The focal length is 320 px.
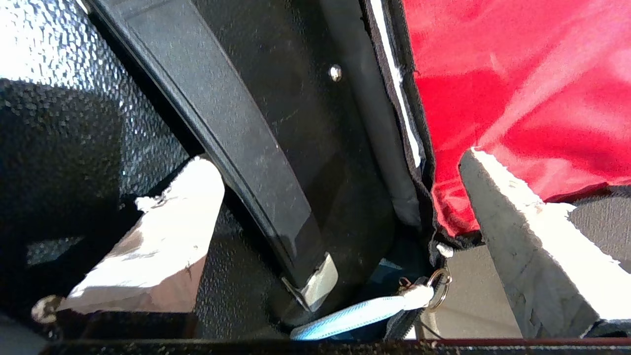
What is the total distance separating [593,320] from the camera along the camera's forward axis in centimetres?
6.4

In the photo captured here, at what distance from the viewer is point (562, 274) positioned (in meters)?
0.072

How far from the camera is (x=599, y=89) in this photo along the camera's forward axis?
207mm

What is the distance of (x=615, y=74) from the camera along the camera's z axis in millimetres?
202

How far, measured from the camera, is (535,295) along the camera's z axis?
8.0 cm

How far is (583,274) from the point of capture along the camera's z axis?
7.0 cm

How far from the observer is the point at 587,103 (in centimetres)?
21.1

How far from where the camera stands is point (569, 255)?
0.244ft

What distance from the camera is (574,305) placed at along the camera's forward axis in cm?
6.9
